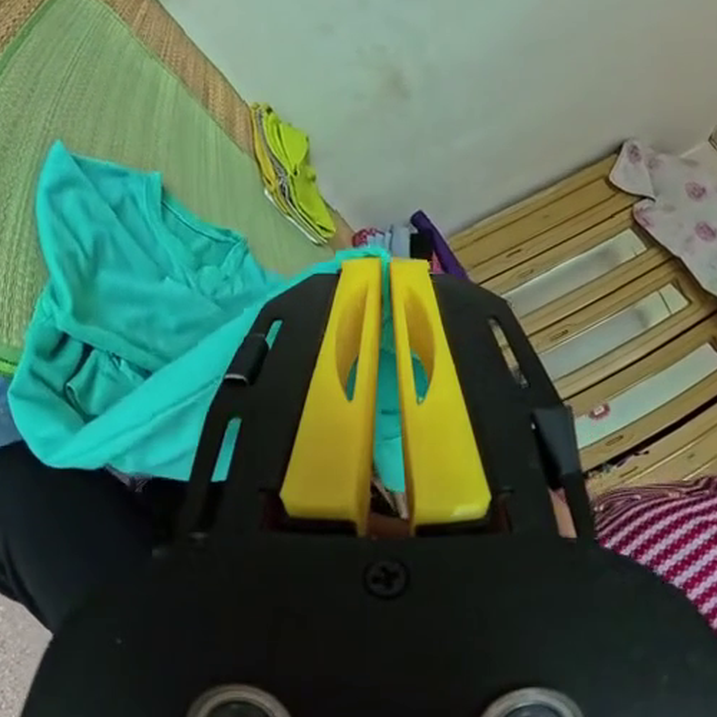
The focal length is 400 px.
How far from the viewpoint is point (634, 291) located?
1.703 metres

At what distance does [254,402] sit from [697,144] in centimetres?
349.0

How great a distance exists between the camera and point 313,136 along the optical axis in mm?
1277

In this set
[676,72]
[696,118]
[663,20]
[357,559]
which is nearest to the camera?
[357,559]

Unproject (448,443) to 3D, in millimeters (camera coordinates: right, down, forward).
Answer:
(16, 16, 74)

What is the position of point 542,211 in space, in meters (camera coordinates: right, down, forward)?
(1.009, -0.774, 1.941)

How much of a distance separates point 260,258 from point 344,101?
2.415ft

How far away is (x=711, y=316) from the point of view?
4.932 feet

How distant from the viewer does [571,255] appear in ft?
6.015

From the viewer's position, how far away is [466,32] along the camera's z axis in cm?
100.4

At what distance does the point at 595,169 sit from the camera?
6.055ft

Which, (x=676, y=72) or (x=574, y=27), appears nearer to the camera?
(x=574, y=27)

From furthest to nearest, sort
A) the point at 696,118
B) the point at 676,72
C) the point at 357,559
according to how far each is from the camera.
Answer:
the point at 696,118
the point at 676,72
the point at 357,559

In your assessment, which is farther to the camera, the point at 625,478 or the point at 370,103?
the point at 625,478

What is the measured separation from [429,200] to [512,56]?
2.622ft

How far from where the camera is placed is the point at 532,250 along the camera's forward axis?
1.925m

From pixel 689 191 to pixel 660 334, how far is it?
0.842 metres

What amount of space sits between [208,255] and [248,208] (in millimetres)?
288

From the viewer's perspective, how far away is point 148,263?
481mm

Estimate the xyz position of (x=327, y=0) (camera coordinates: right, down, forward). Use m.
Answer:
(-0.106, -0.967, 0.816)

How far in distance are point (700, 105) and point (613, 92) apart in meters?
1.002

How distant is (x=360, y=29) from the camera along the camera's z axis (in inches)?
36.46

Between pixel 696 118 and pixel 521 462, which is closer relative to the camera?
pixel 521 462
